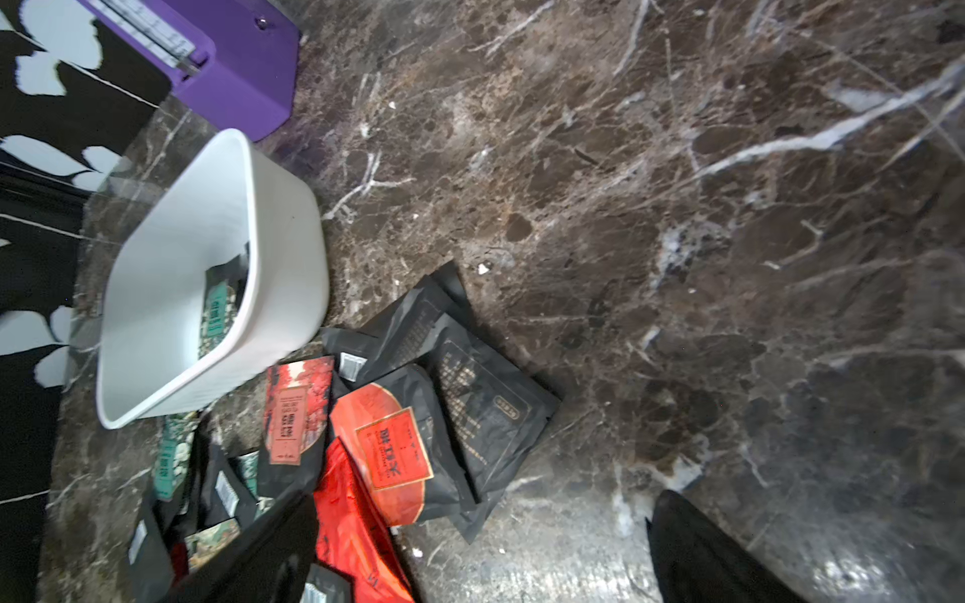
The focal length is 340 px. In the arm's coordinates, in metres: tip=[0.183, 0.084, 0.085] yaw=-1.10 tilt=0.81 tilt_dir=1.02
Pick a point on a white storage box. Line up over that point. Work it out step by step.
White storage box: at (236, 202)
Where the gripper would land: (558, 453)
Offset right in the image ≈ -0.259 m
Offset up in the image ≈ 0.170 m
Image right, in the arm's axes = (cos(yaw), sin(yaw)) = (cos(-1.10), sin(-1.10)) = (0.454, -0.891)
Image up, in the arm's axes = (-sin(yaw), cos(yaw)) = (0.891, 0.454)
Move = offset right × image right + offset up × image up = -0.259 × (0.454, -0.891) + 0.170 × (0.891, 0.454) = (0.034, 0.308) m
Goal = tip + move = (0.183, 0.084) + (0.034, 0.308) = (0.217, 0.392) m
Distance to move = √(0.034² + 0.308²) = 0.310 m
Already lined up (within 0.02 m)? 0.310 ≥ 0.02, so no
